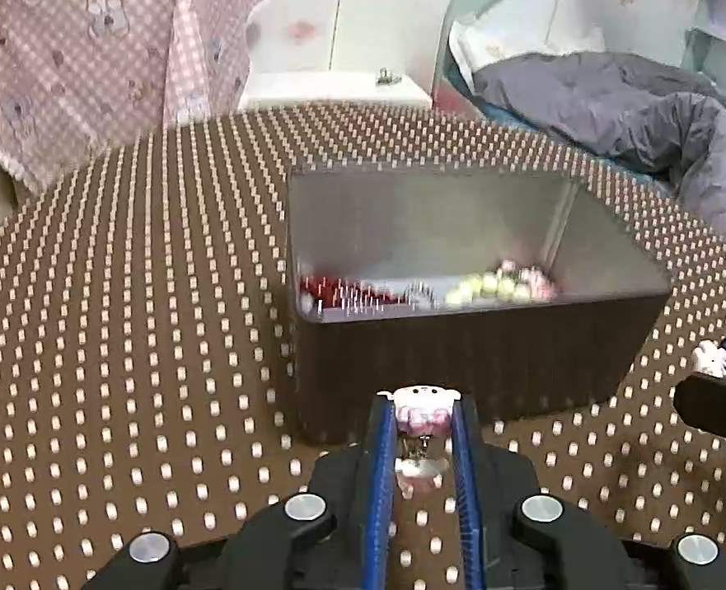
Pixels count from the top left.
Input: What's the z-distance of the small pink-and-white charm @ (421, 423) from the camera, in centimetres?
Output: 12.0 centimeters
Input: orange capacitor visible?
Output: no
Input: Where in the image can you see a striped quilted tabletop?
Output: no striped quilted tabletop in view
Input: Locate the dotted tablecloth with one point.
Output: (91, 353)
Input: Work out how much farther the grey duvet @ (709, 147) lies from the camera than the point at (668, 382) does. (in centimetres)
Output: 61.0 centimeters
